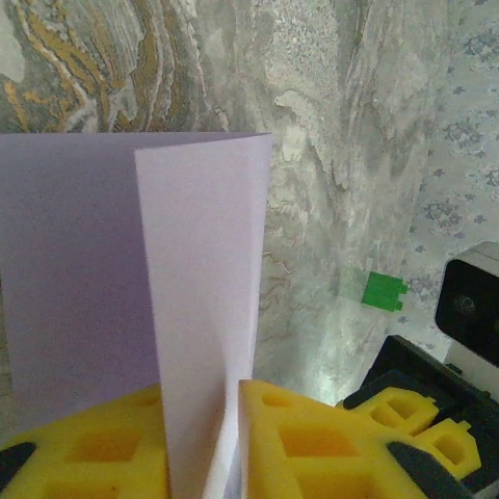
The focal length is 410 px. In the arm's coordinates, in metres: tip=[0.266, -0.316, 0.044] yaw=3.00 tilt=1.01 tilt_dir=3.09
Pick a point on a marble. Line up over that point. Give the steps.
Marble: pixel (313, 156)
Spot straight below the gripper: (209, 403)
Error right in the image ≈ 0.127 m
Error up in the image ≈ 0.038 m
Image right, in the arm's axes = (cos(yaw), sin(yaw)) = (cos(3.00), sin(3.00)) = (-0.990, 0.141)
Image up, in the arm's axes = (-sin(yaw), cos(yaw)) = (-0.141, -0.990)
Move = error right × image right + error up × image up = 0.127 × (-0.990, 0.141) + 0.038 × (-0.141, -0.990) = (-0.131, -0.020) m
Target = tip + move = (0.266, -0.316) + (-0.131, -0.020) = (0.135, -0.336) m
Distance to move = √((-0.131)² + (-0.020)²) = 0.133 m
Lined up already (within 0.02 m)? 0.133 ≥ 0.02, so no
